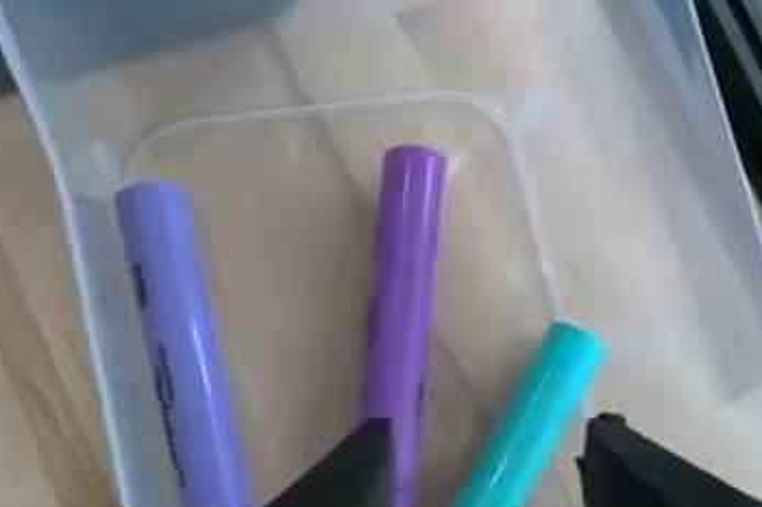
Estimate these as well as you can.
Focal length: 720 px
The side of the gripper that the purple marker at pixel 401,320 is on is the left.
In this image, the lavender marker at pixel 177,373 sits on the gripper's left.
Looking through the wrist camera, the vertical separation between the gripper's forward line and the teal marker at pixel 490,488 is 5.1 cm down.
The distance between the lens and the lavender marker at pixel 177,373 is 18.0 cm.
The gripper's remaining advance to be level with the teal marker at pixel 490,488 is 7.3 cm.
The forward distance from the fingertips along the tool axis to the purple marker at pixel 401,320 is 8.9 cm.
